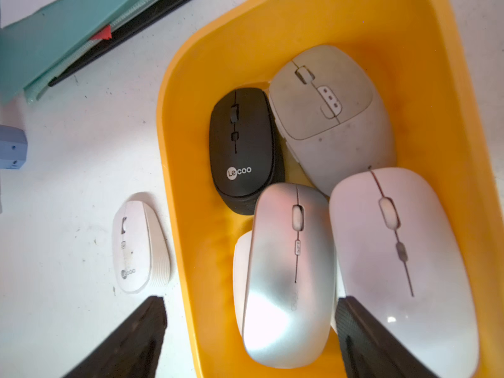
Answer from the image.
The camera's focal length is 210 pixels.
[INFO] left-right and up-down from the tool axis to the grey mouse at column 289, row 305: right: 20 mm, down: 33 mm
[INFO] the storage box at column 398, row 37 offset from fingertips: right: 82 mm, up: 106 mm, forward: 85 mm
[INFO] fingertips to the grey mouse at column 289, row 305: 46 mm
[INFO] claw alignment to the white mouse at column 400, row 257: right: 75 mm, up: 9 mm
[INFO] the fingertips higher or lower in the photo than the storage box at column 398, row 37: lower
